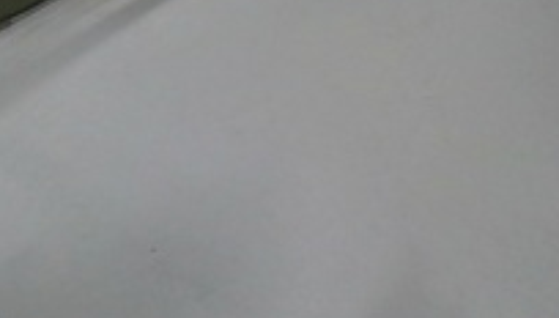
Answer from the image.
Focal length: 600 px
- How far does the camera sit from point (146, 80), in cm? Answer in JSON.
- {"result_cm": 19.7}
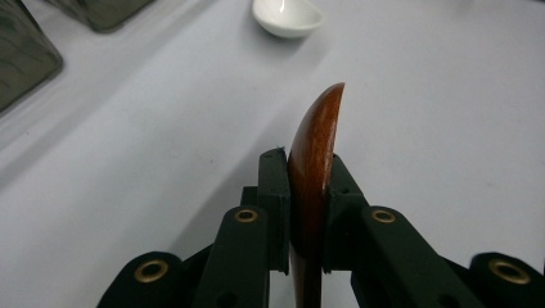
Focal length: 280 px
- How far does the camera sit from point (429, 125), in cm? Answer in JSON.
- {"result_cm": 16.6}
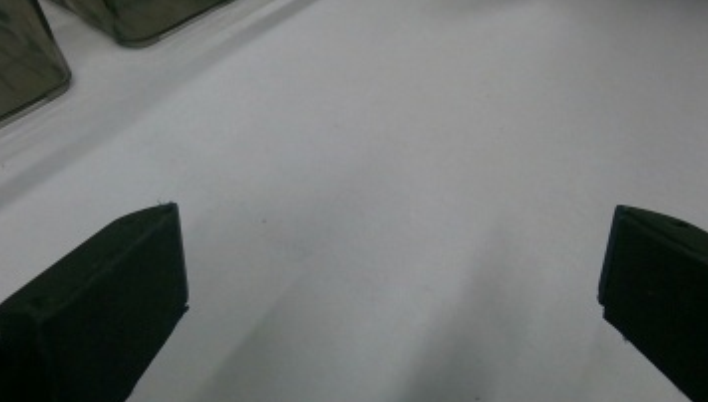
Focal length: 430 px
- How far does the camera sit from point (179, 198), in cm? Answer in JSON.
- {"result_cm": 14.4}
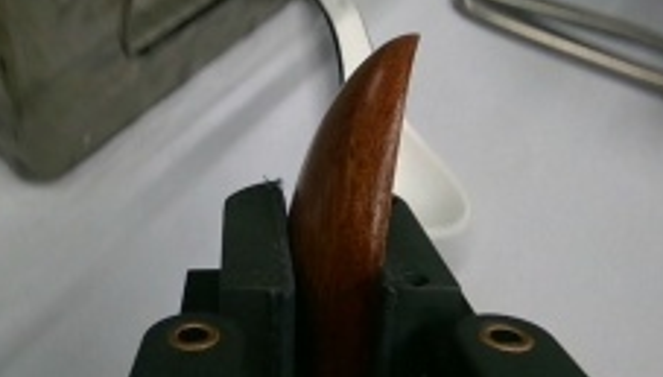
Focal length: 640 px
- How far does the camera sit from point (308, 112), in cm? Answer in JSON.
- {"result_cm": 23.2}
